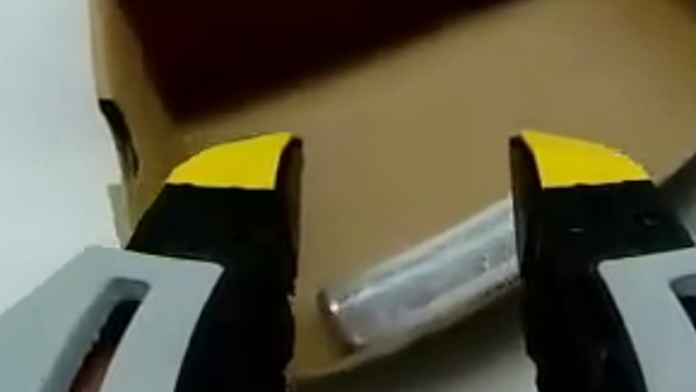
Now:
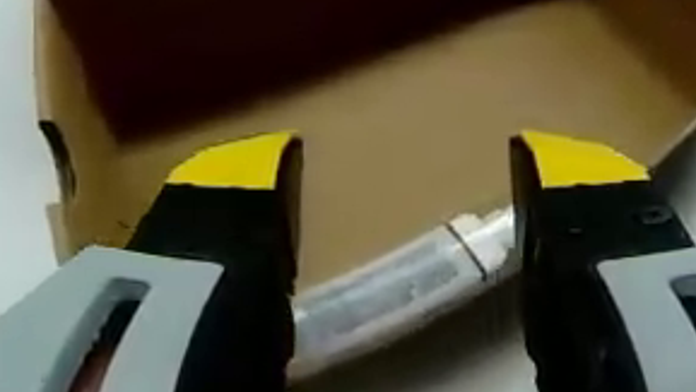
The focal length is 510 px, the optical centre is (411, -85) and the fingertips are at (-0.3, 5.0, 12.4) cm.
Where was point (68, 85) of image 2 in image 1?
[126, 63]
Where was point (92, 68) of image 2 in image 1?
[148, 46]
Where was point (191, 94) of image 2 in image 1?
[248, 70]
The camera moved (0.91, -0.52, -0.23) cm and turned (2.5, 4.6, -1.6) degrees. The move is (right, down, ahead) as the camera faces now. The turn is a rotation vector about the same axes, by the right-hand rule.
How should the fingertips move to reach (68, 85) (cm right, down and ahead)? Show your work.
Match in image 1: (126, 63)
Lens distortion: too large to triangulate
Estimated depth: about 14.9 cm
Right of the camera: about -12.6 cm
Down from the camera: about 6.3 cm
From the fingertips = (right, down, depth) - fingertips = (-12.6, 6.3, 14.9) - (-0.3, 5.0, 12.4) = (-12.3, 1.3, 2.5) cm
Between the fingers? no
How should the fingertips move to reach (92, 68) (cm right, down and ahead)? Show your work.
Match in image 1: (148, 46)
Lens distortion: too large to triangulate
Estimated depth: about 18.4 cm
Right of the camera: about -13.9 cm
Down from the camera: about 6.7 cm
From the fingertips = (right, down, depth) - fingertips = (-13.9, 6.7, 18.4) - (-0.3, 5.0, 12.4) = (-13.6, 1.7, 6.0) cm
Between the fingers? no
